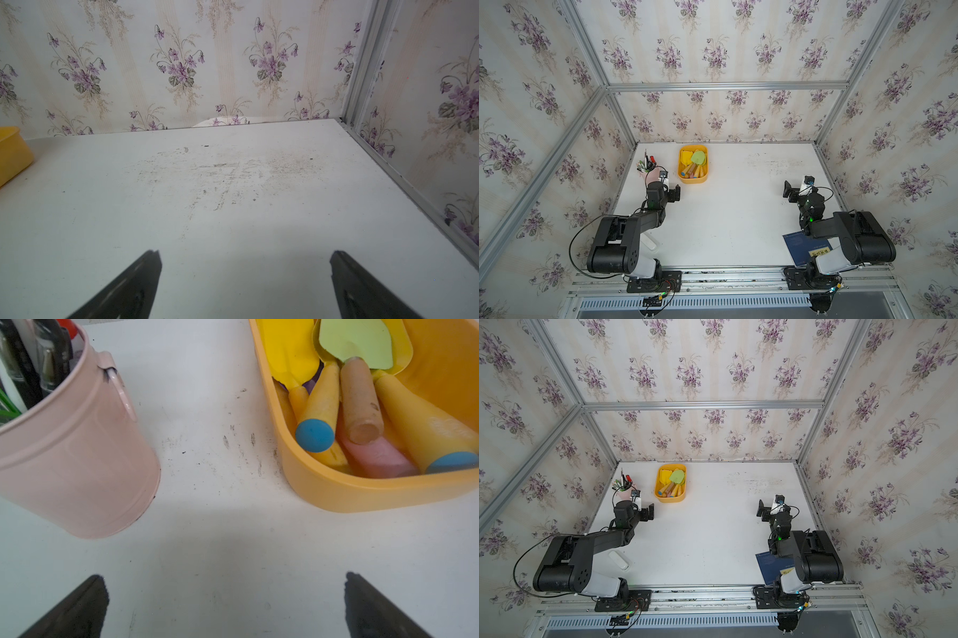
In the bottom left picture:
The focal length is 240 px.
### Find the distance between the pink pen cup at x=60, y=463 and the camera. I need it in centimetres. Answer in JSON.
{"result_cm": 12.4}

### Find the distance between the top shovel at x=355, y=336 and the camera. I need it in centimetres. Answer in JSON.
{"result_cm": 23.3}

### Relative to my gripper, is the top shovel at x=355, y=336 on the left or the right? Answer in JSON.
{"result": "right"}

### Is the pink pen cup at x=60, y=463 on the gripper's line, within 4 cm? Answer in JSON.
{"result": false}

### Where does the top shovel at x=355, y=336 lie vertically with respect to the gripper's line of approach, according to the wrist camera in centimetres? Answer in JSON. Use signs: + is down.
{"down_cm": -7.9}

